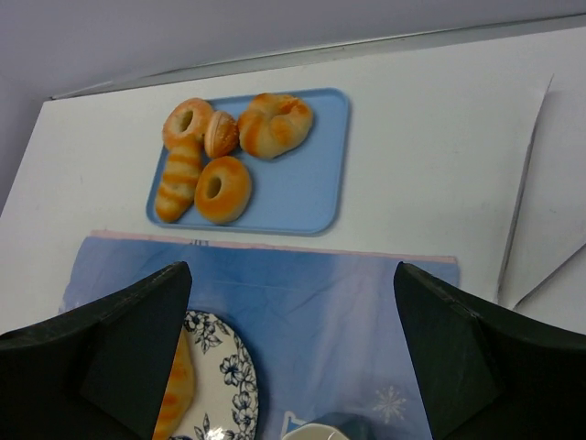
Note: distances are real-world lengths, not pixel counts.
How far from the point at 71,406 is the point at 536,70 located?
0.545 metres

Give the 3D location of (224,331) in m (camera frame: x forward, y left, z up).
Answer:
(0.446, 0.080, -0.140)

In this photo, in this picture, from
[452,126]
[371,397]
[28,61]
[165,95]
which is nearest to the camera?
[371,397]

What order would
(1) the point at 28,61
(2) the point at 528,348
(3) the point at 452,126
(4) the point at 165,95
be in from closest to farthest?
1. (2) the point at 528,348
2. (3) the point at 452,126
3. (4) the point at 165,95
4. (1) the point at 28,61

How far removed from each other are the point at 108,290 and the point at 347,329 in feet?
1.215

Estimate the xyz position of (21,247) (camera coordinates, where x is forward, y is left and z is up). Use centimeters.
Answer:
(65.8, 49.5, -5.3)

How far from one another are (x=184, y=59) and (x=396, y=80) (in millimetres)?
381

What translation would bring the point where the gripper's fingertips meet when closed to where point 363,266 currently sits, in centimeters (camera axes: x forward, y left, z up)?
(27.9, -8.8, -3.6)

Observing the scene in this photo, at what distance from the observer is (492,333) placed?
74mm

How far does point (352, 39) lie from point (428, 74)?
136 millimetres

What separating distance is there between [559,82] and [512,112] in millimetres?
62

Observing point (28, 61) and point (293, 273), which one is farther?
point (28, 61)

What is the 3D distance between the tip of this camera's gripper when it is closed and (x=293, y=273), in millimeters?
310

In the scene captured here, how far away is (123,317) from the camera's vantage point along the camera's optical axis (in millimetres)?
93

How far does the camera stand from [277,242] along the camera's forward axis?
0.480 metres

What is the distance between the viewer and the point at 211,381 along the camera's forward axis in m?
0.440

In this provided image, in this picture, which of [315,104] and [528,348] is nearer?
[528,348]

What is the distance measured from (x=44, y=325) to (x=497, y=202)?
433 millimetres

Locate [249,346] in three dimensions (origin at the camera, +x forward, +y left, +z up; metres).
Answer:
(0.443, 0.049, -0.157)

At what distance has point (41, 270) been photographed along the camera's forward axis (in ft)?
2.029

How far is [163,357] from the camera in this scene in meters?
0.120

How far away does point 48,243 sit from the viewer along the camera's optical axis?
0.635 metres

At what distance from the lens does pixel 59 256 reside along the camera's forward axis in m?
0.614

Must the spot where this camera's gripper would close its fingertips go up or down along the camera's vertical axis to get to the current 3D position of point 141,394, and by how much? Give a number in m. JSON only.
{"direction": "down", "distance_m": 0.030}

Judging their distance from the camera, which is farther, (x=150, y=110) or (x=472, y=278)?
(x=150, y=110)

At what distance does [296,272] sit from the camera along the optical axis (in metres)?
0.454

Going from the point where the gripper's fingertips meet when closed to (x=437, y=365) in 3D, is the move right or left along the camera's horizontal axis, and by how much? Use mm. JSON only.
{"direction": "right", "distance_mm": 42}
